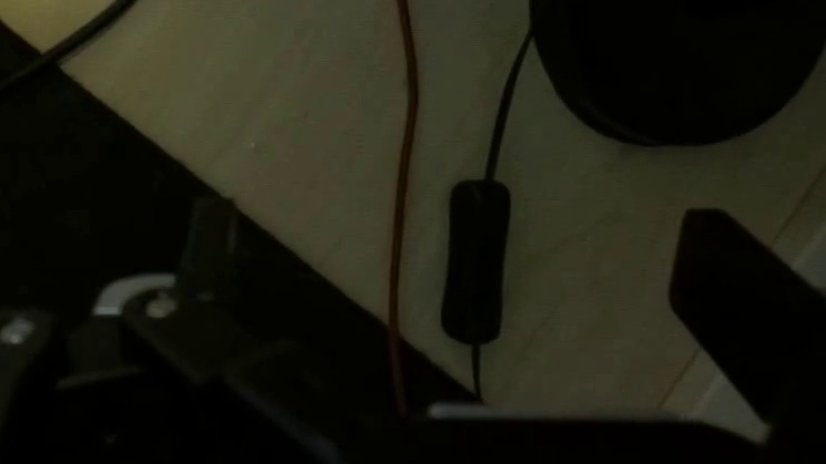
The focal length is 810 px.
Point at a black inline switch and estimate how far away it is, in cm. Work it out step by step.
Location: (471, 310)
Endpoints: (469, 345), (481, 180)
Size in the image = √((481 - 469)² + (345 - 180)²) = 165 px
Real size ≈ 6.2 cm
Distance = focal length · real size / size in the image = 810 · 6.2 / 165 = 30.4 cm
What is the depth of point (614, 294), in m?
0.330
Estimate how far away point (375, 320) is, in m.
0.306
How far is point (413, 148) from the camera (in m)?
0.305
